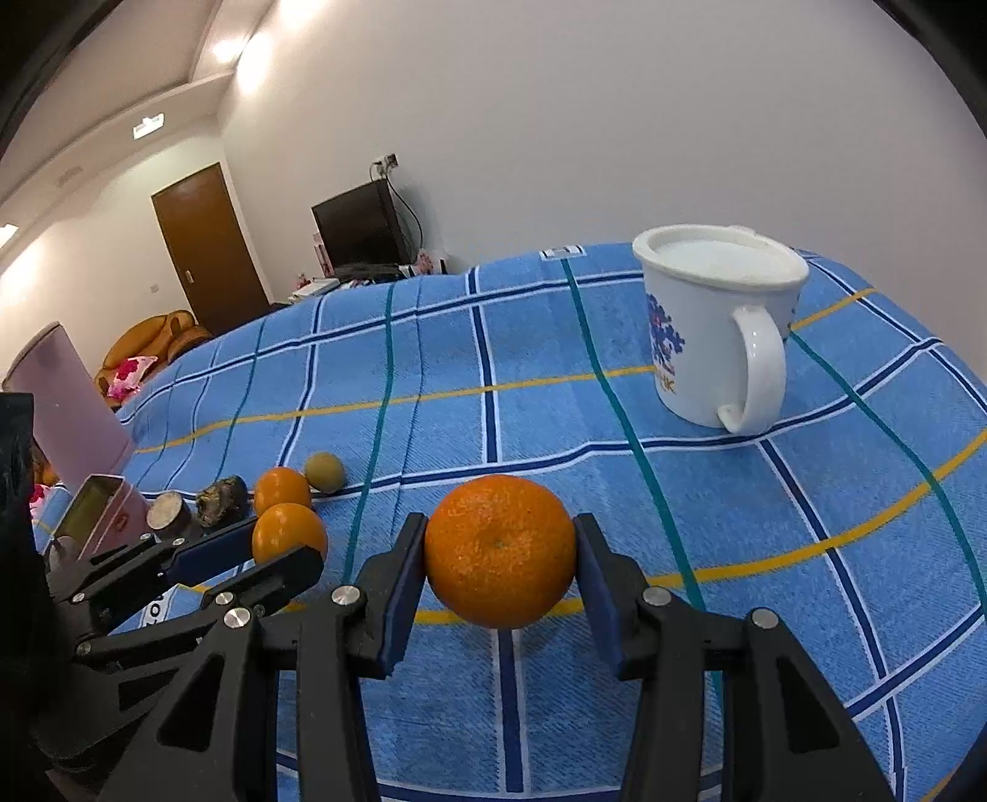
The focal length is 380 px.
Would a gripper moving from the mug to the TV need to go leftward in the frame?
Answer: Yes.
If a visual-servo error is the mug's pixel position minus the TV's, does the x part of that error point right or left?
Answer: Right.
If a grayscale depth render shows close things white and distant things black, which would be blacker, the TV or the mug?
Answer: The TV.
